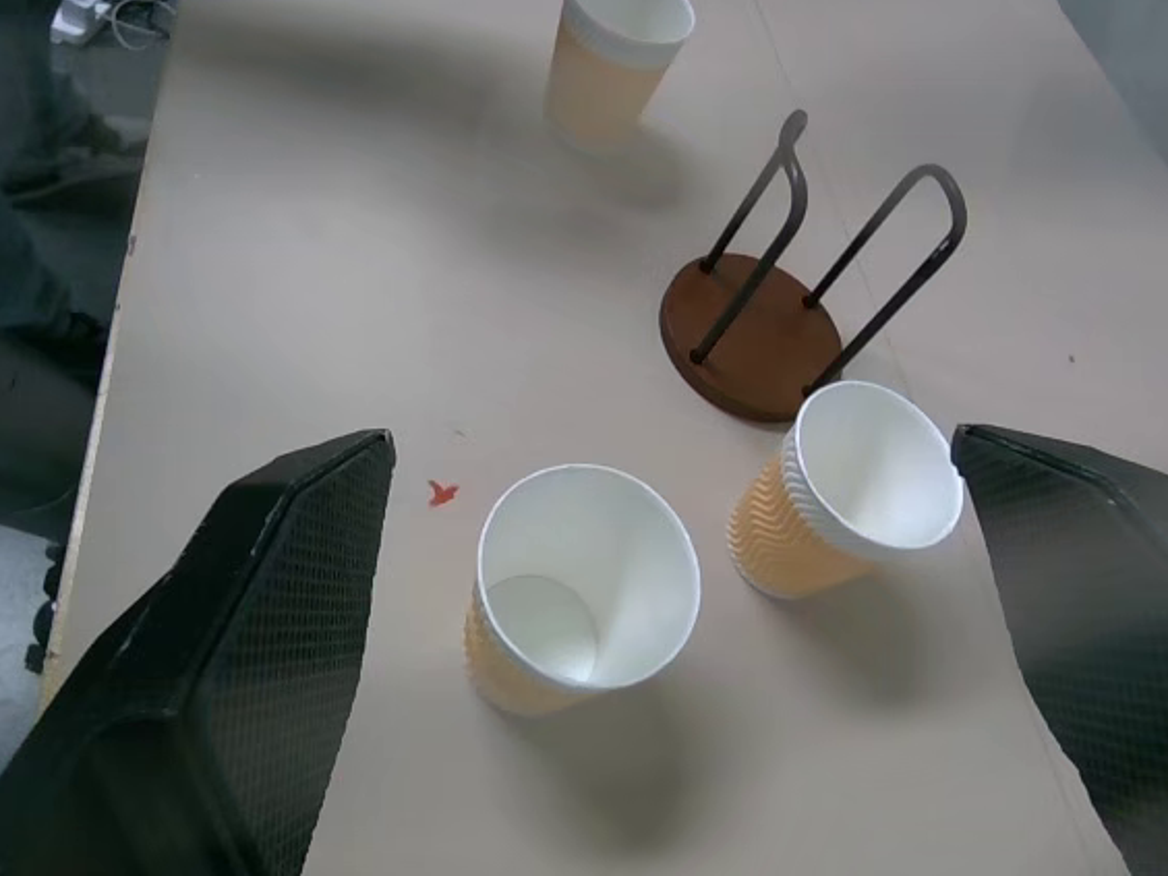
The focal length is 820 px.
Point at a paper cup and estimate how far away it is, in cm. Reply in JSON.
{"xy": [860, 491], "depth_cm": 35.2}
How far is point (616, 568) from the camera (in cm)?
30.7
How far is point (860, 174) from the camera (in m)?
0.559
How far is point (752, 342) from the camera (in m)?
0.435
